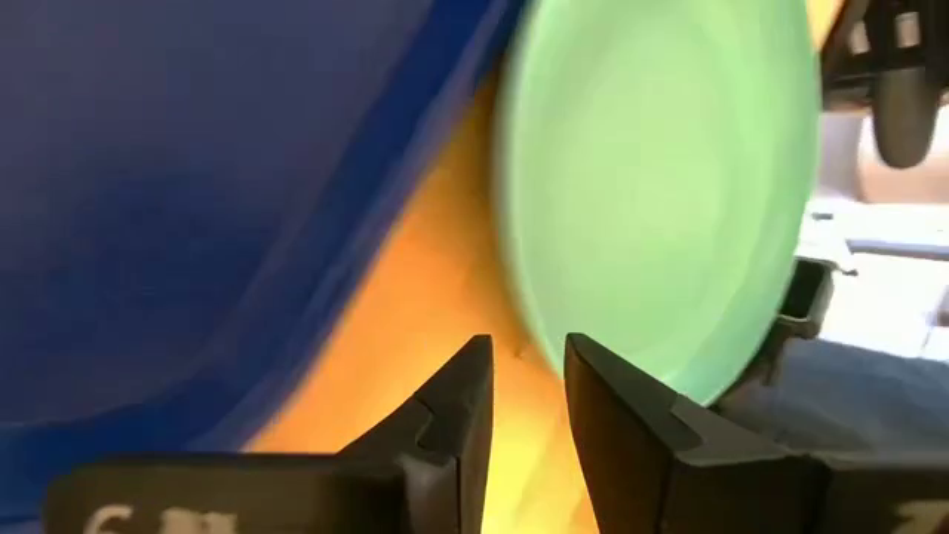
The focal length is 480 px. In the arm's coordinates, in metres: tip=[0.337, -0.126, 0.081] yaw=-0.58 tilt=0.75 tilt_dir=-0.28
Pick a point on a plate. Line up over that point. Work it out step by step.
Plate: at (669, 177)
Going straight down, the gripper lands at: (343, 296)
Error right in the picture ≈ 0.185 m
Error up in the picture ≈ 0.047 m
Picture right, in the arm's axes = (cos(yaw), sin(yaw)) = (cos(-0.58), sin(-0.58)) = (0.836, -0.548)
Picture up, in the arm's axes = (-sin(yaw), cos(yaw)) = (0.548, 0.836)
Move = error right · picture right + error up · picture up = 0.185 · (0.836, -0.548) + 0.047 · (0.548, 0.836) = (0.180, -0.062) m
Target = tip + move = (0.337, -0.126) + (0.180, -0.062) = (0.517, -0.188) m
Distance to move = √(0.180² + (-0.062)²) = 0.190 m
Lined up already (within 0.02 m)? 0.190 ≥ 0.02, so no
